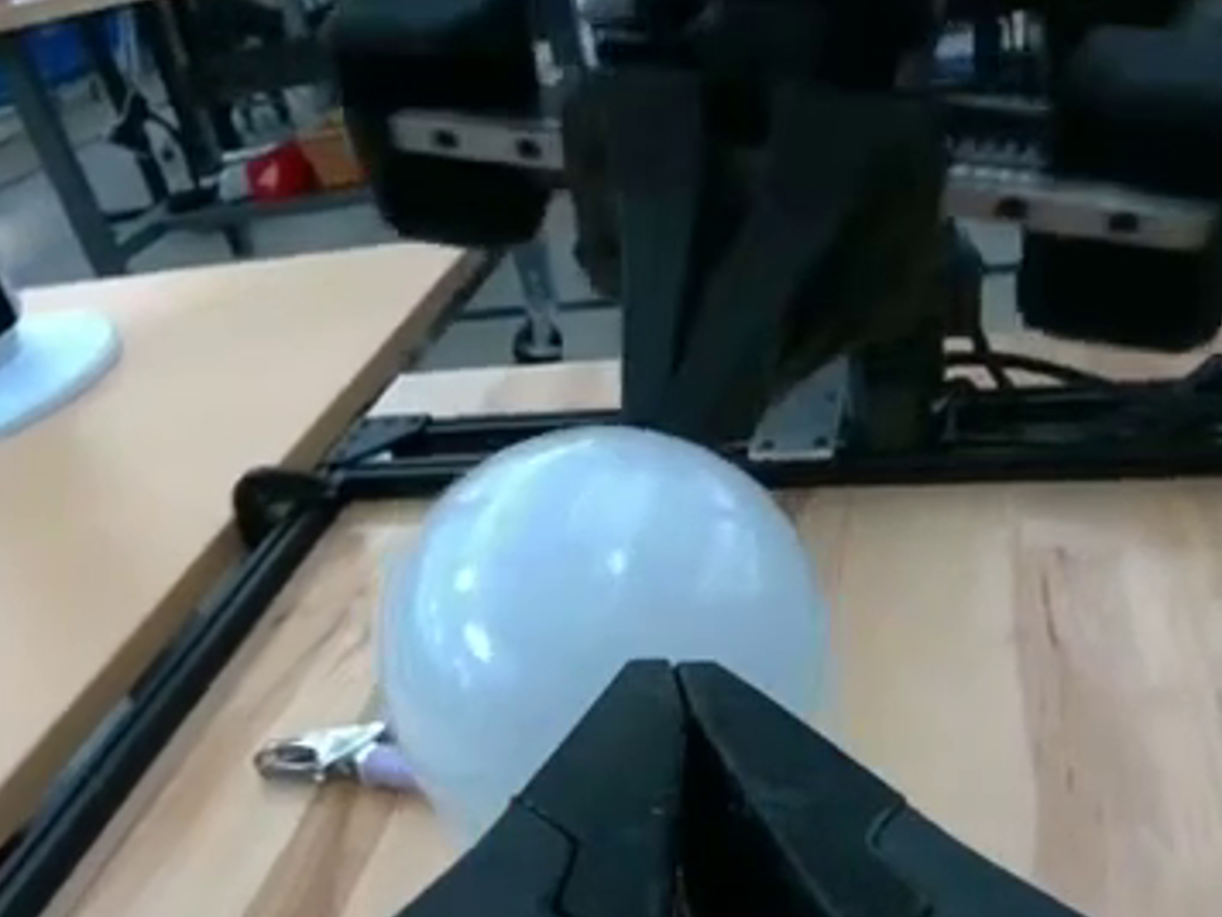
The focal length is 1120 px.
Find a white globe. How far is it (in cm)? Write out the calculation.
Location: (605, 554)
Edge pixels: (382, 682), (793, 535)
Apparent span = sqrt((793 - 382)^2 + (682 - 535)^2) = 436 px
Physical span ≈ 5.4 cm
Distance = focal length * physical span / apparent span = 1120 * 5.4 / 436 = 13.9 cm
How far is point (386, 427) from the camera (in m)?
0.796
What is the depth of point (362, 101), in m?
0.239
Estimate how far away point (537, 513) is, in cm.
13.4
